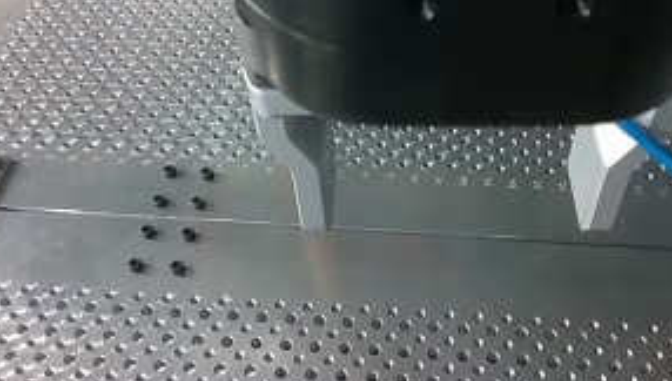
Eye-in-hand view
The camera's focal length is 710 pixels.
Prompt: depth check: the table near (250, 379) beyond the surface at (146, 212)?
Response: No.

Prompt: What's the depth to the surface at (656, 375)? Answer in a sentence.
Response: Measured from the camera, the surface at (656, 375) is 457 mm away.

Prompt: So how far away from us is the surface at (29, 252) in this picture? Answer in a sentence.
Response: In camera coordinates, the surface at (29, 252) has a depth of 549 mm.

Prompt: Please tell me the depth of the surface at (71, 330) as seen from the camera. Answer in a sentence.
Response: The photo places the surface at (71, 330) at a depth of 506 mm.

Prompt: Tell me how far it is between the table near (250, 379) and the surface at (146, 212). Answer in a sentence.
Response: The Euclidean distance from the table near (250, 379) to the surface at (146, 212) measures 167 mm.

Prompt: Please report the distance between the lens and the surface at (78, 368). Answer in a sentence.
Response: The distance between the lens and the surface at (78, 368) is 488 mm.

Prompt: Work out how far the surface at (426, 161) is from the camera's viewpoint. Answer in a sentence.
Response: The z-distance from the camera to the surface at (426, 161) is 586 mm.

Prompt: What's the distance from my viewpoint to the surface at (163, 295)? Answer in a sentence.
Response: Measured from the camera, the surface at (163, 295) is 519 mm away.

